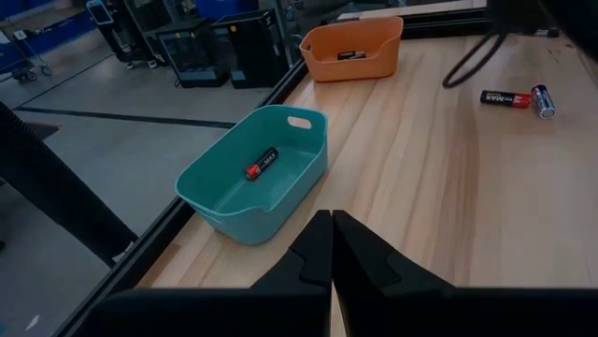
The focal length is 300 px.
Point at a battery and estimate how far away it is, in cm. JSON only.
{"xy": [256, 168], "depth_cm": 35.1}
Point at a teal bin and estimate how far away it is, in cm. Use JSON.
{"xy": [244, 214], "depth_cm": 24.5}
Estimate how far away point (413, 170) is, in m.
0.310
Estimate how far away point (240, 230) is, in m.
0.262
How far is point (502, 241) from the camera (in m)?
0.235
